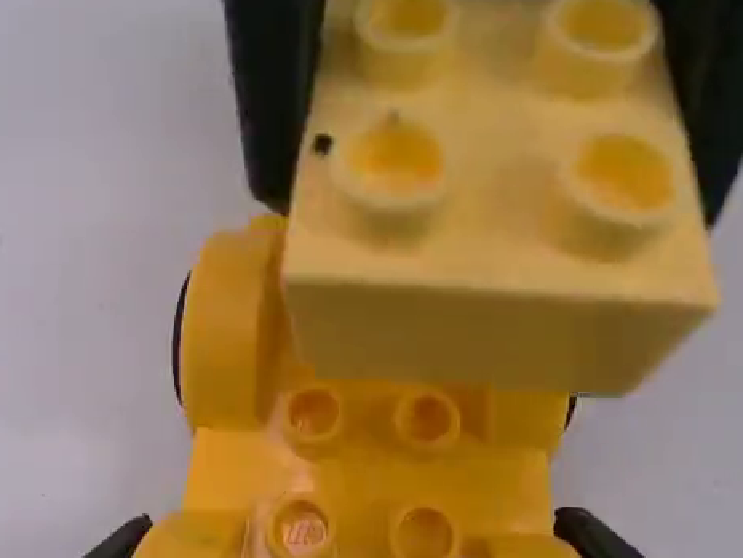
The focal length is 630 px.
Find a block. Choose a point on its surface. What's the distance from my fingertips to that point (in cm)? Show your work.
Where the fingertips would meet: at (357, 547), depth ≈ 9.5 cm
Block: at (500, 317), depth ≈ 5.2 cm
Forward = object depth - fingertip depth = 5.2 - 9.5 = -4.3 cm
Right of the fingertips ≈ 1.2 cm
Down from the fingertips ≈ -3.5 cm
Total distance = √(forward² + right² + down²) = √((-4.3)² + 1.2² + (-3.5)²) = 5.7 cm
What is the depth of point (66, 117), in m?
0.164
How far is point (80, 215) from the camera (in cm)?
14.6
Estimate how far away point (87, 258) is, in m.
0.139
